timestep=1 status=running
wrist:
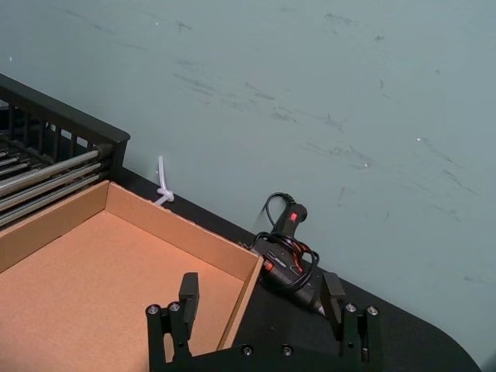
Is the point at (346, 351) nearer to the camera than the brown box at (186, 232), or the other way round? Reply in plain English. The point at (346, 351) is in front.
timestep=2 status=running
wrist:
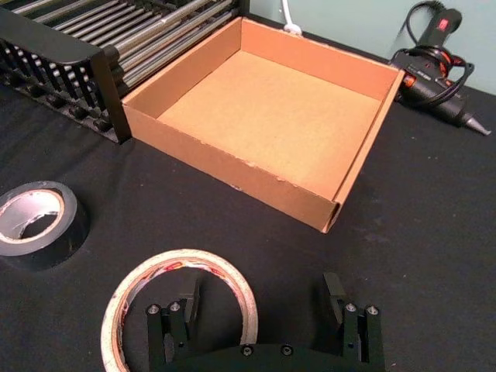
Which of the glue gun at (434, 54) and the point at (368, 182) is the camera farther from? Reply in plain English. The glue gun at (434, 54) is the more distant one.
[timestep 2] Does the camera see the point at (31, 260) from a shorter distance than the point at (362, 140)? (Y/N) Y.
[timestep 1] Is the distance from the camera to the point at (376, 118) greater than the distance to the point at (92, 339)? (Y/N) Y.
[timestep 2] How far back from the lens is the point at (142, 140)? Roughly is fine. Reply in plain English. It's roughly 0.28 m from the lens.
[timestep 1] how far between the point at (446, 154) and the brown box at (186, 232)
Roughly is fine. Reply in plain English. My estimate is 0.30 m.
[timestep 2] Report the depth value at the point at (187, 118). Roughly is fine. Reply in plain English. Around 0.30 m.
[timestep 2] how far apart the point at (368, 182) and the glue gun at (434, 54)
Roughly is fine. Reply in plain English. About 0.16 m.
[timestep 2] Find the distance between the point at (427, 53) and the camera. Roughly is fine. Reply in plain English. Close to 0.31 m.
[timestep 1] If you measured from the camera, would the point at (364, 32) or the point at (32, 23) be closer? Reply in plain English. Looks like the point at (364, 32).
